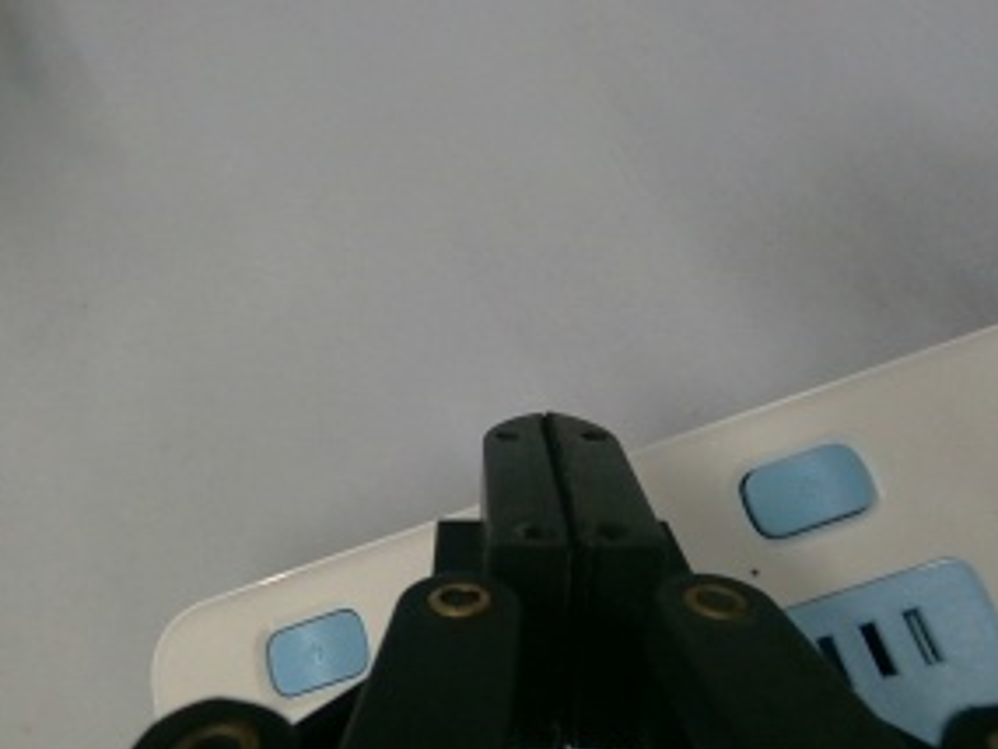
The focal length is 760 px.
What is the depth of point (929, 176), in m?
0.157
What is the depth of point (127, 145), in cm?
22.0
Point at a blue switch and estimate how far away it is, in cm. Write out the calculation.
Pixel: (803, 491)
Edge pixels: (747, 511), (866, 471)
Apparent size = √((866 − 747)² + (511 − 471)²) = 126 px
Actual size ≈ 1.9 cm
Depth = focal length × actual size / apparent size = 760 × 1.9 / 126 = 11.5 cm
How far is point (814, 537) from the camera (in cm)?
11.6
